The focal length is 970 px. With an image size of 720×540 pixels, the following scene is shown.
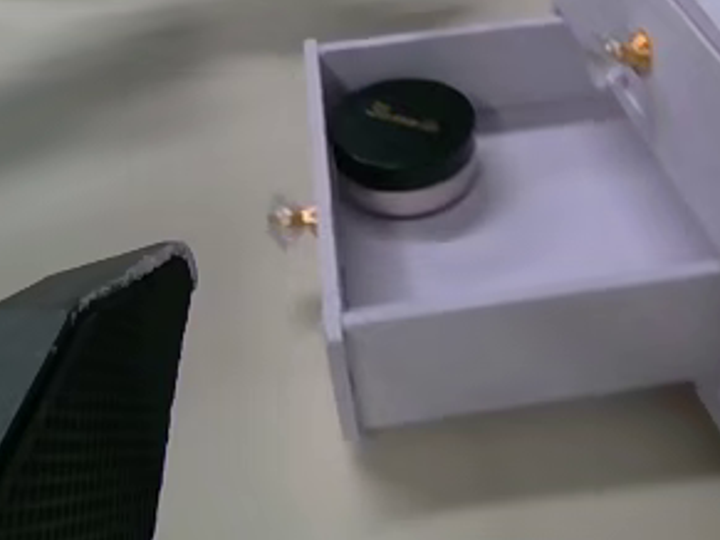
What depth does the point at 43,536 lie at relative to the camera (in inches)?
2.73

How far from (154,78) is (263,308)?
0.159m

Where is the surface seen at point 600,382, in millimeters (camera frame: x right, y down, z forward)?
(75, 35, 298)

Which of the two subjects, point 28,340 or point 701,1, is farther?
point 701,1

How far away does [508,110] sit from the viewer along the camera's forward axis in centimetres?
39.2

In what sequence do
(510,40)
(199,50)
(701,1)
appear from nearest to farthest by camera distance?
(701,1) < (510,40) < (199,50)

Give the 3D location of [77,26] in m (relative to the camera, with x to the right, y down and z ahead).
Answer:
(-0.141, -0.123, 0.492)

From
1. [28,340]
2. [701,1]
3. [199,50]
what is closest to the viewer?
[28,340]

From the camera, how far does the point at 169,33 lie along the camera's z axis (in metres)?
0.481

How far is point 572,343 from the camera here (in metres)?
0.283

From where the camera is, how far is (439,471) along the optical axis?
0.300 metres

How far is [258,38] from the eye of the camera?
1.551 feet

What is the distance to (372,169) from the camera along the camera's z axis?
1.120 feet

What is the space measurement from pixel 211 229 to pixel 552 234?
0.132 meters

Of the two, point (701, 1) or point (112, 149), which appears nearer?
point (701, 1)

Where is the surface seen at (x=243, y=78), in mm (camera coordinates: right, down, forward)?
(-53, -89, 449)

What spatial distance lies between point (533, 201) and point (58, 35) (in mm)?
265

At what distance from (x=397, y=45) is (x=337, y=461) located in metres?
0.158

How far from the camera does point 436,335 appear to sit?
10.74 inches

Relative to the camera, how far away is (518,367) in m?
0.287

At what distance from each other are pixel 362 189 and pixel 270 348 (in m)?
0.065

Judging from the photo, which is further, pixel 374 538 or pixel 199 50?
pixel 199 50

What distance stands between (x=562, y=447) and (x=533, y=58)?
0.517ft
